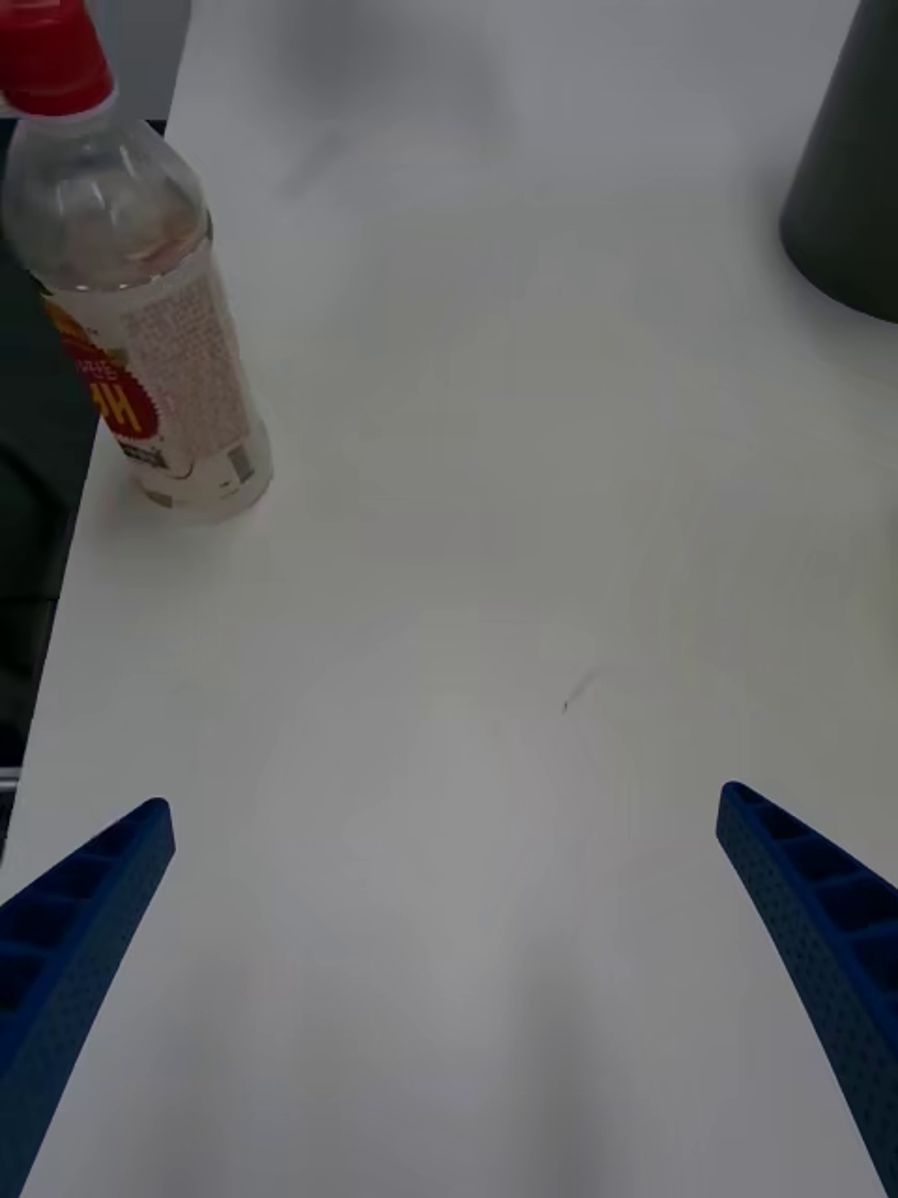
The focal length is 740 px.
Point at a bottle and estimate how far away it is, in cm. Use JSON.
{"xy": [120, 244], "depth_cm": 23.2}
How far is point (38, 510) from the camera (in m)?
0.504
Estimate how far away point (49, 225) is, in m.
0.229
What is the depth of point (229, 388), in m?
0.297
